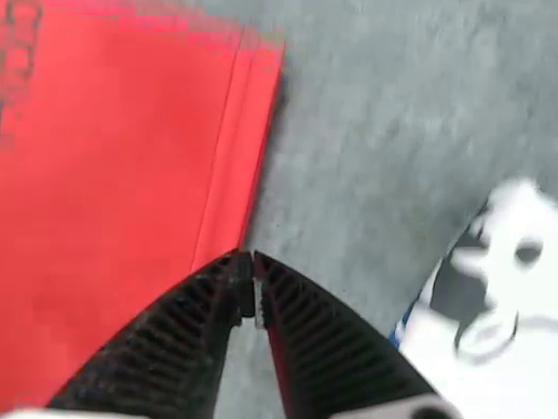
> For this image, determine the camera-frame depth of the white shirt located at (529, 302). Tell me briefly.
It's roughly 18.0 centimeters from the lens.
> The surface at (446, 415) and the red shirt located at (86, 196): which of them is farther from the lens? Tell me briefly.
Farther: the red shirt located at (86, 196)
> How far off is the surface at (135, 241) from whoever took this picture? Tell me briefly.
I'd estimate 19.7 centimeters.
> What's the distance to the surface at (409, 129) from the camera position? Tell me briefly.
21.0 centimeters, roughly.
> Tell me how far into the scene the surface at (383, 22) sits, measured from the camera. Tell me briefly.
I'd say 20.2 centimeters.
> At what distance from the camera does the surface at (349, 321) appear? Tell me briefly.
The camera is 10.6 centimeters from the surface at (349, 321).
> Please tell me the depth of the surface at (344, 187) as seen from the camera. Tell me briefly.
Close to 21.0 centimeters.
